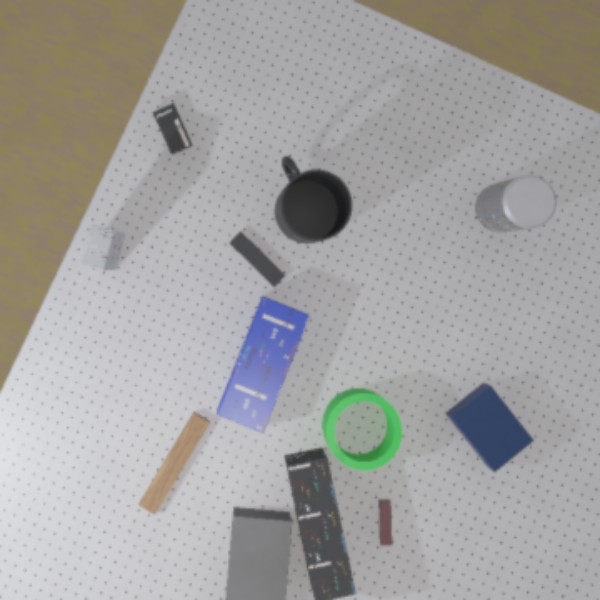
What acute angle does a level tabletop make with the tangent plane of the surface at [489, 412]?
0 deg
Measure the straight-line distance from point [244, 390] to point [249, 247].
7.4 inches
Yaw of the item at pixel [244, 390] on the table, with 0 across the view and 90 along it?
68 deg
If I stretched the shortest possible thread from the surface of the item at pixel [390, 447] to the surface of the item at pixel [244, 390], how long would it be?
2.8 inches
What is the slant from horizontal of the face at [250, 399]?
0 deg
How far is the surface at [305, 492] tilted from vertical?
90 deg
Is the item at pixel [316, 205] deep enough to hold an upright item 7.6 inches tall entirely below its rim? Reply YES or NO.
NO
